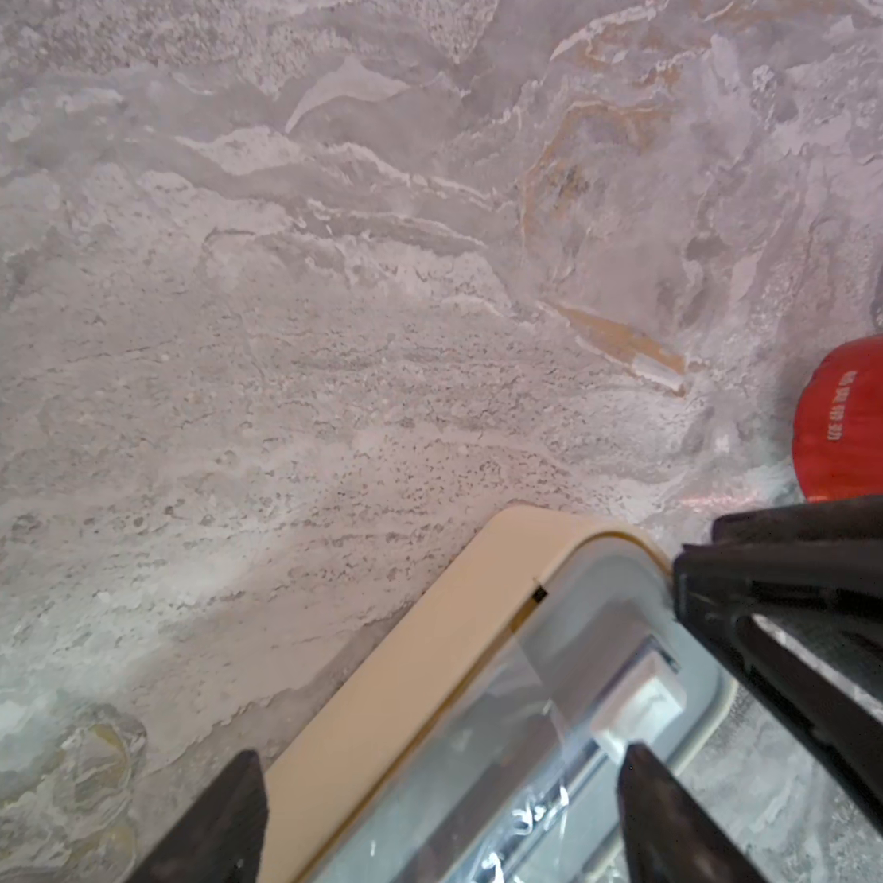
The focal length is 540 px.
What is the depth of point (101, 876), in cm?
14.9
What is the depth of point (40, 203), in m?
0.142
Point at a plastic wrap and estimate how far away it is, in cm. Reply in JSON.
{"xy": [463, 866], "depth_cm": 10.5}
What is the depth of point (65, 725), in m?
0.146
